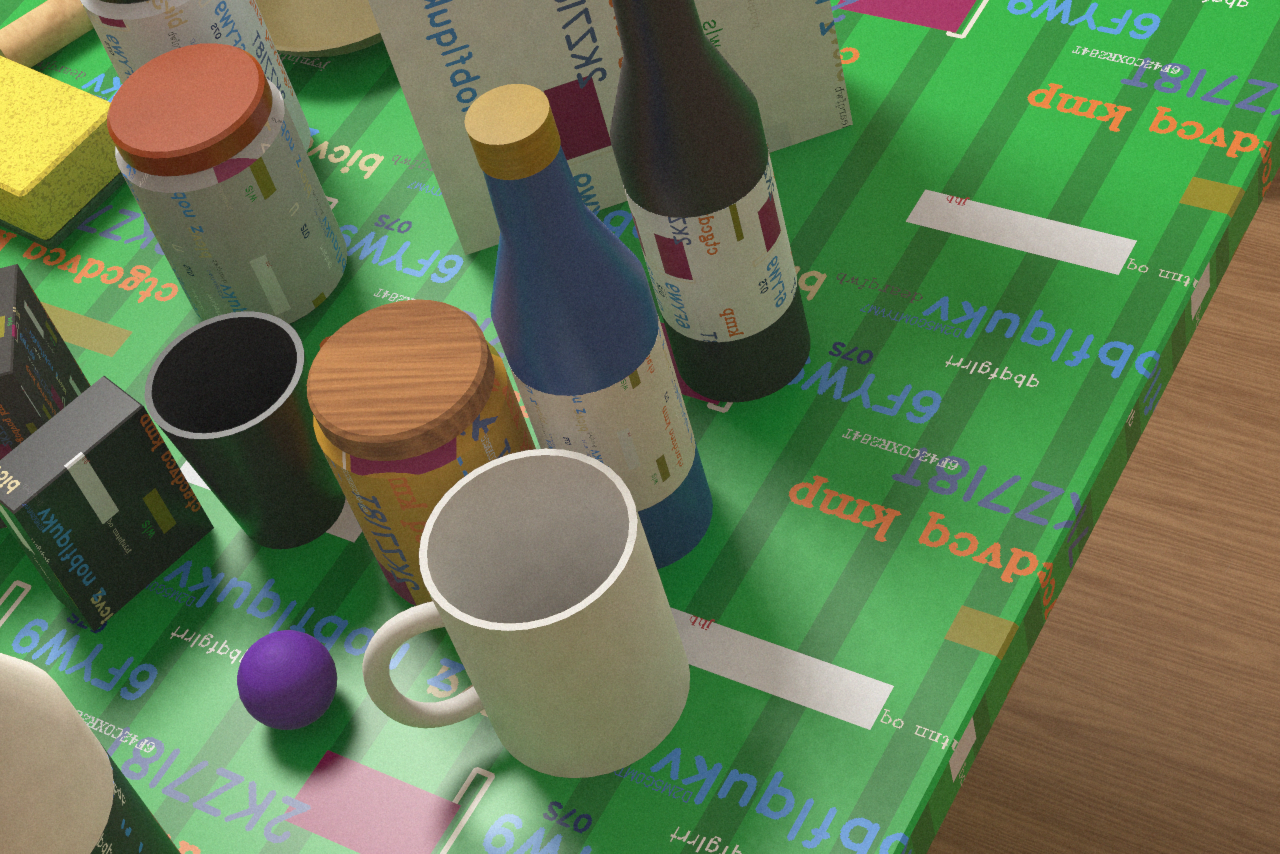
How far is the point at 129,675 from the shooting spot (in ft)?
3.169

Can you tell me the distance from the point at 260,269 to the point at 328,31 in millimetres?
213

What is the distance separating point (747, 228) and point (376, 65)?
13.36 inches

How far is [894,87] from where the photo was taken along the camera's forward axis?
3.597 feet

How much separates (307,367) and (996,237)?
1.021ft

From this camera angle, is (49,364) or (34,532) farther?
(49,364)

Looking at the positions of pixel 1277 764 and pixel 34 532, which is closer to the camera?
pixel 34 532

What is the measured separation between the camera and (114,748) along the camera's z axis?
3.095 feet

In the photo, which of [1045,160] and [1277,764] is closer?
[1045,160]

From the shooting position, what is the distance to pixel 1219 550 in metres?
2.017

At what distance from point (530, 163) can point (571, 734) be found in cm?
22.0

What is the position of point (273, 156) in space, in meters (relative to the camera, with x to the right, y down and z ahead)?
(-0.162, -0.119, 1.013)

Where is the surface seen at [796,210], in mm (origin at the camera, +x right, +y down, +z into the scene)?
(72, -100, 1058)

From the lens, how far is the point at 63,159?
112.9 cm

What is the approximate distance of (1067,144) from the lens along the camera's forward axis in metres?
1.049

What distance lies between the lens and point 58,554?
948 mm

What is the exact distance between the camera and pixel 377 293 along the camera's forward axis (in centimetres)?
108.0
